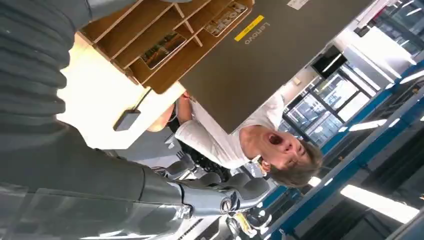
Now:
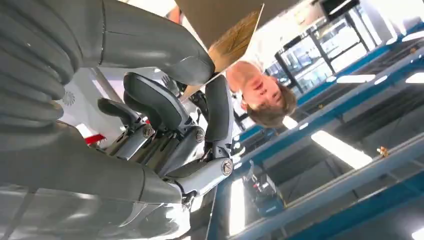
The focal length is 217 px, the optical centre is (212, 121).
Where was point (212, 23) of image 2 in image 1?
[220, 102]
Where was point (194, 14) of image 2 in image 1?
[204, 97]
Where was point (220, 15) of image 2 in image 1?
[226, 95]
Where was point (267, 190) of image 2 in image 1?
out of view
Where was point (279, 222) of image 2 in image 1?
out of view
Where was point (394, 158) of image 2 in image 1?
out of view
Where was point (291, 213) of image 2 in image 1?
out of view
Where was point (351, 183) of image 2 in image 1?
out of view
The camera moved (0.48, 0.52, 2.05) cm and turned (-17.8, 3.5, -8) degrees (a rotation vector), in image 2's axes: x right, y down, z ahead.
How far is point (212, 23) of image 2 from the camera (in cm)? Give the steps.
In image 1: (220, 102)
Lens distortion: small
Corrected for the turn = (220, 102) rotated by (17.8, -3.5, 8) degrees = (215, 31)
Shift in y = 31 - 23 = 8 px, too small to triangulate
Depth by eye: about 35.9 cm
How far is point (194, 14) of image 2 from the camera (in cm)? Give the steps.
In image 1: (204, 97)
Lens distortion: small
Corrected for the turn = (204, 97) rotated by (17.8, -3.5, 8) degrees = (198, 22)
Shift in y = 22 - 14 = 8 px, too small to triangulate
Depth by eye: about 36.8 cm
